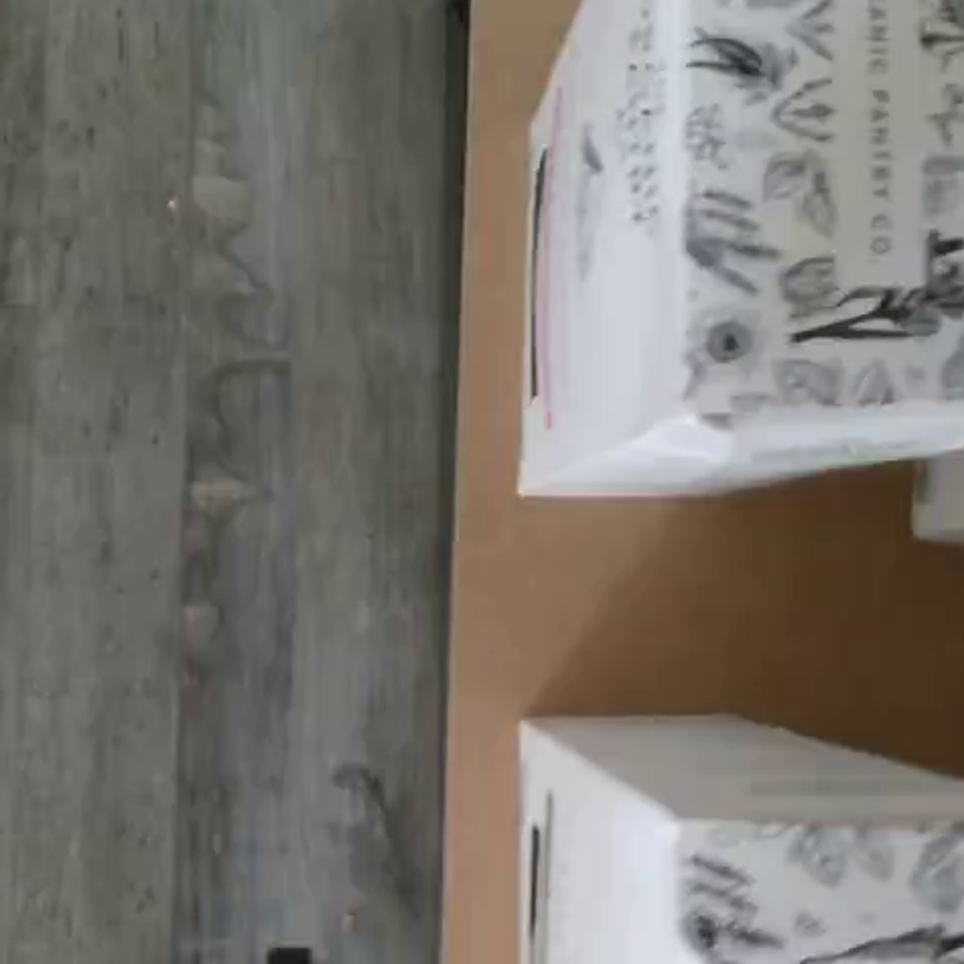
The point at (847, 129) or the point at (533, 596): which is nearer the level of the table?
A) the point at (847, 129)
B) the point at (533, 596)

B

